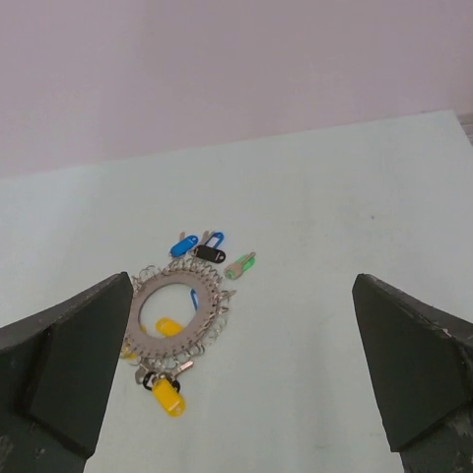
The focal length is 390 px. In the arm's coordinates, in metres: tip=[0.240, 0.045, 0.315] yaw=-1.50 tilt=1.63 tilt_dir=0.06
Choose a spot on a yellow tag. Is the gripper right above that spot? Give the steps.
Yellow tag: pixel (165, 393)
Going straight down, the gripper lands at: (319, 465)
Gap right in the picture ≈ -0.167 m
Gap up in the picture ≈ 0.081 m
Picture right, in the arm's axes = (cos(yaw), sin(yaw)) = (cos(-1.50), sin(-1.50)) = (0.071, -0.997)
Picture up, in the arm's axes = (-sin(yaw), cos(yaw)) = (0.997, 0.071)
Move = gap right × picture right + gap up × picture up = -0.167 × (0.071, -0.997) + 0.081 × (0.997, 0.071) = (0.069, 0.172) m
Goal = tip + move = (0.240, 0.045) + (0.069, 0.172) = (0.309, 0.217) m
Distance to move = √(0.069² + 0.172²) = 0.185 m
Lined up (within 0.02 m)? 0.185 ≥ 0.02, so no
